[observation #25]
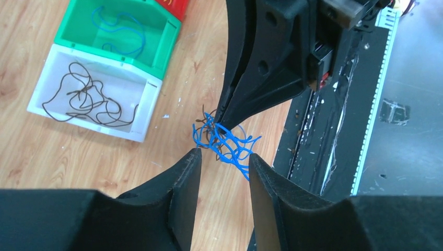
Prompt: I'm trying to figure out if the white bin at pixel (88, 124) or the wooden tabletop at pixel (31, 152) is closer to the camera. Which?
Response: The white bin.

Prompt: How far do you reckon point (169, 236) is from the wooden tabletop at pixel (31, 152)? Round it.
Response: Around 0.51 m.

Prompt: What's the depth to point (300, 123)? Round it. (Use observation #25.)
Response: Around 0.45 m.

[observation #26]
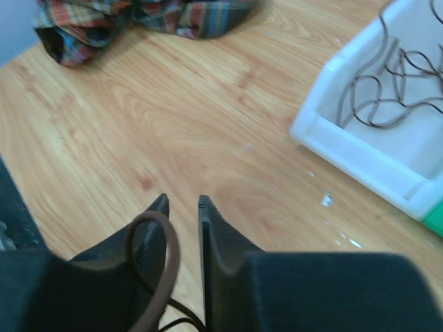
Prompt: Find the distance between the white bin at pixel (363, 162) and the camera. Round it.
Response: Around 0.24 m.

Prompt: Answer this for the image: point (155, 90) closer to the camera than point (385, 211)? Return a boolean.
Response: False

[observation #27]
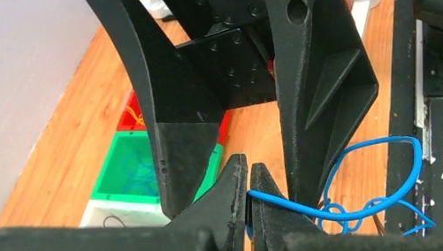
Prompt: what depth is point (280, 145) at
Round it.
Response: Around 0.62 m.

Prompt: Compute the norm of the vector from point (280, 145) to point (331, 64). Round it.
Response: Around 0.46 m.

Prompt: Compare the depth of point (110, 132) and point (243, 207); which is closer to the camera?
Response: Point (243, 207).

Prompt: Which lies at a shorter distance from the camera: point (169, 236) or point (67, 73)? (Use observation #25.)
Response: Point (169, 236).

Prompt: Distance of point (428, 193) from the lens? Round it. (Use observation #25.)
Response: Around 0.43 m.

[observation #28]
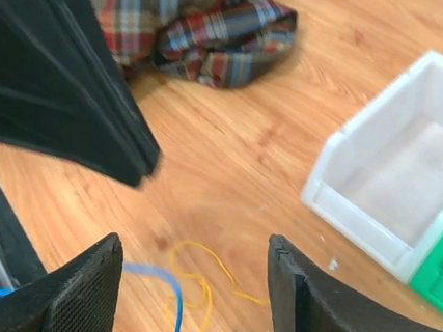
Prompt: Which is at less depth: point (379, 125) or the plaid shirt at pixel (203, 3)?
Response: Point (379, 125).

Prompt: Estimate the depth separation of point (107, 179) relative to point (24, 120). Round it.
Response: Around 0.36 m.

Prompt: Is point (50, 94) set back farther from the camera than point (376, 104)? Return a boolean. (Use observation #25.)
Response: False

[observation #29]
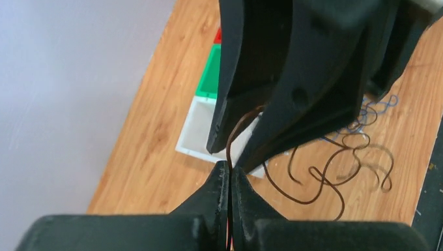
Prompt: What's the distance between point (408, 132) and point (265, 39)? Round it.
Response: Around 0.43 m.

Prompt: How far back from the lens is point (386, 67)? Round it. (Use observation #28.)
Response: Around 0.53 m.

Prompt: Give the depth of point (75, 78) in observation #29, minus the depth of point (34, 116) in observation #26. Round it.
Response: 0.29 m.

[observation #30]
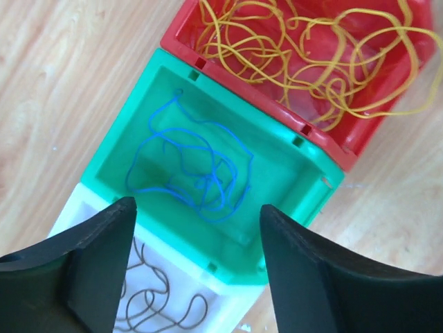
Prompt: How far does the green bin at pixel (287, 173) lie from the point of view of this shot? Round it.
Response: Around 0.29 m.

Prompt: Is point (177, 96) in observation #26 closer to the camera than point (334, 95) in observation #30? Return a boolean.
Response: False

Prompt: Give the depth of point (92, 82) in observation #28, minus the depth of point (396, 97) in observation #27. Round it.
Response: -0.44 m.

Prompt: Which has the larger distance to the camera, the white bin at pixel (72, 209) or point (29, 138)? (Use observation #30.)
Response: Point (29, 138).

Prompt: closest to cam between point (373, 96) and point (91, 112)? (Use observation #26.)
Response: Point (373, 96).

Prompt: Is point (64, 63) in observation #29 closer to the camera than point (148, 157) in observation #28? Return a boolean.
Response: False

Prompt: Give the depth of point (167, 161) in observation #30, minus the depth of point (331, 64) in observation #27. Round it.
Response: 0.13 m.

